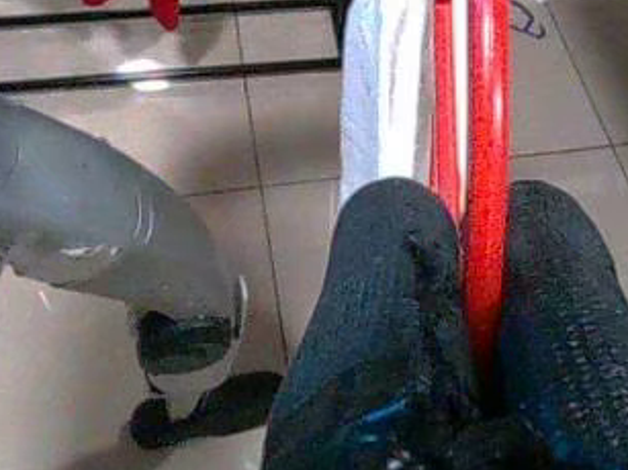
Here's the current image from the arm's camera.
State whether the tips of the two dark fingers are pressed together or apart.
The tips of the two dark fingers are apart.
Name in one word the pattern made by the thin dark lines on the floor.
Grid
camera to point x=563, y=430 distance pls
Reply in plain English.
2.4 inches.
camera to the spot at x=385, y=43 distance pls
Reply in plain English.
About 5.2 inches from the camera.
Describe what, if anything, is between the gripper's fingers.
A long, shiny red object is between the gripper's fingers.
